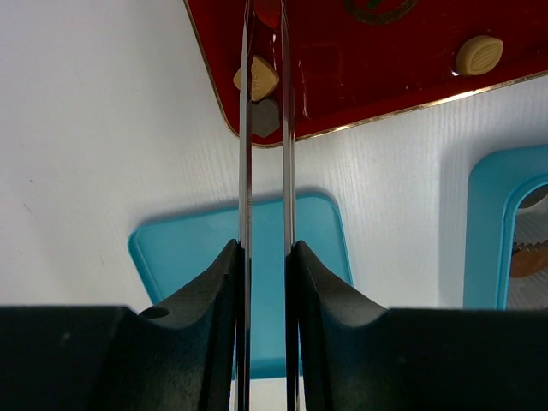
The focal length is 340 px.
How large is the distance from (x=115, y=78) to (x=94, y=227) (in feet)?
0.441

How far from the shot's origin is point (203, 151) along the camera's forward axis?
10.30 inches

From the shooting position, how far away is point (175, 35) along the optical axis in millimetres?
230

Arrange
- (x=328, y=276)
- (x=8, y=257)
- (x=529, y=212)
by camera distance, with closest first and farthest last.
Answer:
(x=328, y=276), (x=529, y=212), (x=8, y=257)

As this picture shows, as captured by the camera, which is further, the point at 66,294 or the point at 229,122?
the point at 66,294

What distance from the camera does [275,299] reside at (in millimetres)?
310

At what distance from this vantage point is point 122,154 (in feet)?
0.889

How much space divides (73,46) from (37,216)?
15.8 centimetres

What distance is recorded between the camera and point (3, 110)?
10.54 inches

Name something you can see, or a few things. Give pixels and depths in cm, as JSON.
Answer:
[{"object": "red tray", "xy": [385, 51], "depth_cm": 21.7}]

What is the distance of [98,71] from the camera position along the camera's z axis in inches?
9.70

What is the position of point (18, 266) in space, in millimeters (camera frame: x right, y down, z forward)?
(-257, 59, 333)

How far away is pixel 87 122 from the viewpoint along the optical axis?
0.866 feet

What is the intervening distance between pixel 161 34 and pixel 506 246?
265 mm

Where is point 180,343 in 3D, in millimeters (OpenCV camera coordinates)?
(-13, 19, 46)

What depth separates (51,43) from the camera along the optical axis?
0.242m

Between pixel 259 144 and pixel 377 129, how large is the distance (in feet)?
0.277

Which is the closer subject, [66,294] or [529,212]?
[529,212]
